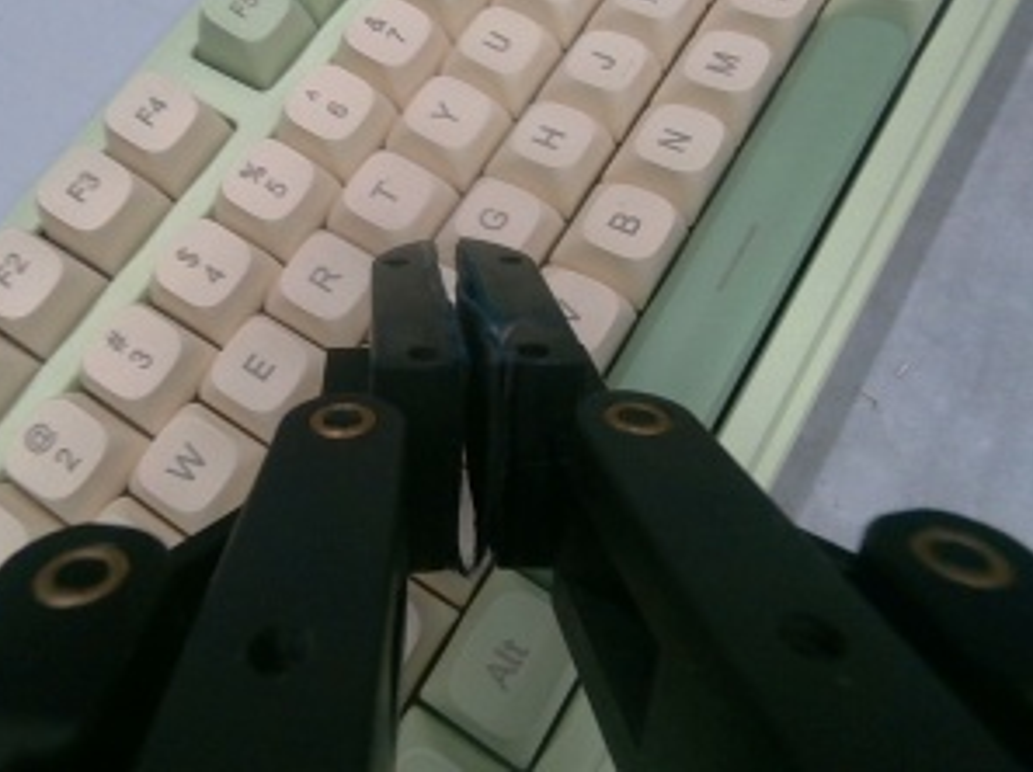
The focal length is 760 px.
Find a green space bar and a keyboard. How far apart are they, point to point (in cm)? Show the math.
Green space bar: at (718, 300), depth ≈ 11.8 cm
Keyboard: at (659, 109), depth ≈ 13.2 cm
Gap across the image ≈ 3.5 cm
Depth gap = 13.2 - 11.8 = 1.4 cm
Total distance = √(gap across the image² + depth gap²) = √(3.5² + 1.4²) = 3.8 cm
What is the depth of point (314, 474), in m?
0.070
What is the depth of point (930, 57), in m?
0.137
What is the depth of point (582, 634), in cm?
7.8
